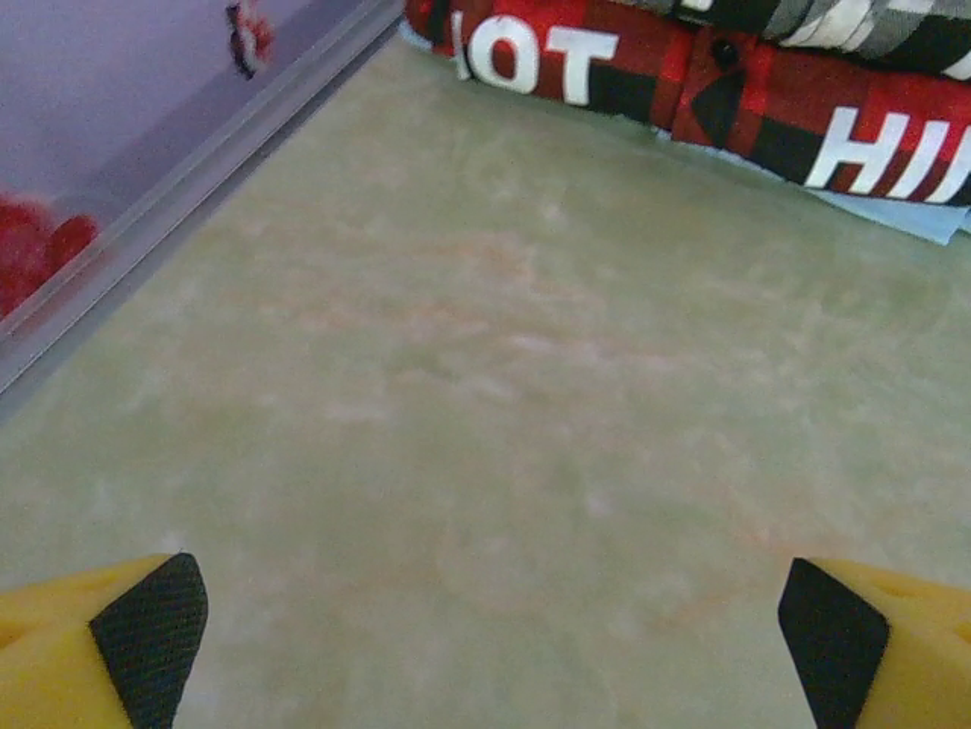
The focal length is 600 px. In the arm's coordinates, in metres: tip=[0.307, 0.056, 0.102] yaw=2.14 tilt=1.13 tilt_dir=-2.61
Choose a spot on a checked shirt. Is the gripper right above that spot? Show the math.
Checked shirt: at (850, 23)
Spot straight below the gripper: (465, 651)
Gap right in the image ≈ 0.129 m
Gap up in the image ≈ 0.199 m
Image right, in the arm's axes = (cos(yaw), sin(yaw)) = (cos(2.14), sin(2.14)) = (-0.539, 0.842)
Image up, in the arm's axes = (-sin(yaw), cos(yaw)) = (-0.842, -0.539)
Move = gap right × image right + gap up × image up = 0.129 × (-0.539, 0.842) + 0.199 × (-0.842, -0.539) = (-0.237, 0.001) m
New position = tip + move = (0.307, 0.056) + (-0.237, 0.001) = (0.070, 0.057) m
Length of the move = √((-0.237)² + 0.001²) = 0.237 m
Lined up (within 0.02 m)? 0.237 ≥ 0.02, so no
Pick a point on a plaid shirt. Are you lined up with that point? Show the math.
Plaid shirt: at (653, 76)
Spot straight below the gripper: (465, 651)
Gap right in the image ≈ 0.068 m
Gap up in the image ≈ 0.213 m
Image right, in the arm's axes = (cos(yaw), sin(yaw)) = (cos(2.14), sin(2.14)) = (-0.539, 0.842)
Image up, in the arm's axes = (-sin(yaw), cos(yaw)) = (-0.842, -0.539)
Move = gap right × image right + gap up × image up = 0.068 × (-0.539, 0.842) + 0.213 × (-0.842, -0.539) = (-0.216, -0.058) m
New position = tip + move = (0.307, 0.056) + (-0.216, -0.058) = (0.091, -0.002) m
Length of the move = √((-0.216)² + (-0.058)²) = 0.224 m
Lined up (within 0.02 m)? 0.224 ≥ 0.02, so no
